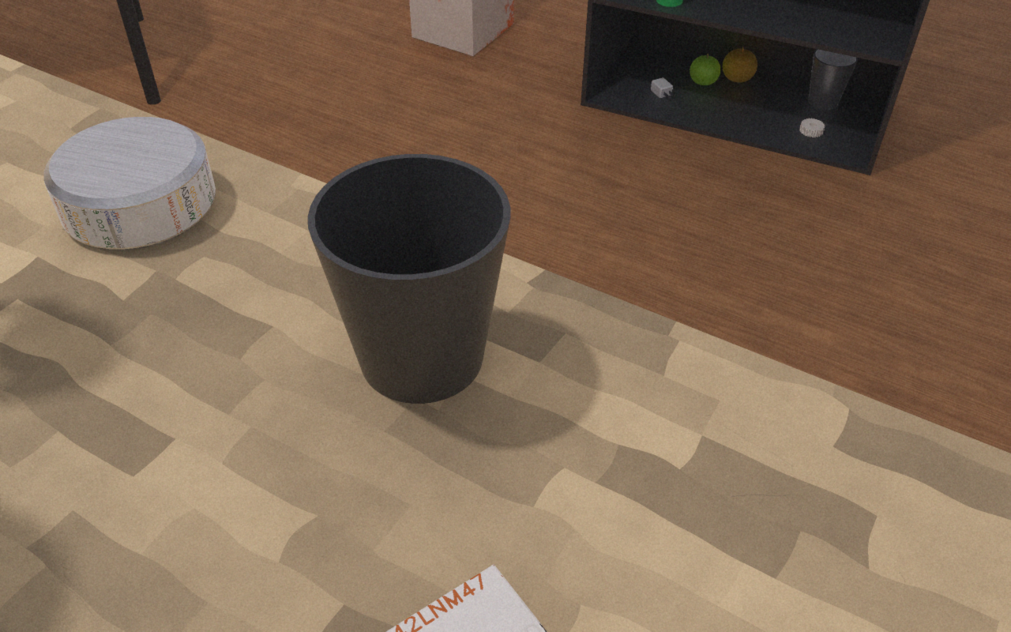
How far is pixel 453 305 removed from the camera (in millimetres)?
380

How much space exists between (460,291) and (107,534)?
0.174 metres

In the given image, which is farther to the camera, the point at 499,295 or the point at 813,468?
the point at 499,295

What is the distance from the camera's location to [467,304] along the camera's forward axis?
38.6 cm

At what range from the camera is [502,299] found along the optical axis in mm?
481

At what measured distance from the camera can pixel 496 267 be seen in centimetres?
38.9

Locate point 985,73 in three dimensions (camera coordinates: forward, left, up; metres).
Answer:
(2.029, -1.040, 0.525)

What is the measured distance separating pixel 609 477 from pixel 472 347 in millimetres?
82

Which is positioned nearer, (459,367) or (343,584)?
(343,584)

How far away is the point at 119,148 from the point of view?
0.514 meters

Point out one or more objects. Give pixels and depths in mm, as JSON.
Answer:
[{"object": "can", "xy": [130, 182], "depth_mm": 492}]

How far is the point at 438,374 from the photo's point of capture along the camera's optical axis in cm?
41.5

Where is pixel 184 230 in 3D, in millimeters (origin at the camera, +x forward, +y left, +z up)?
(512, 176, 47)

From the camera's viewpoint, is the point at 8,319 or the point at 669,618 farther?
the point at 8,319

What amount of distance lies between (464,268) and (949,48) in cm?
210.0

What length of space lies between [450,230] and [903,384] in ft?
3.741

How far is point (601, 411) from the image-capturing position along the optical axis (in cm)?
42.8

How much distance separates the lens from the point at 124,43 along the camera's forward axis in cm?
210.4
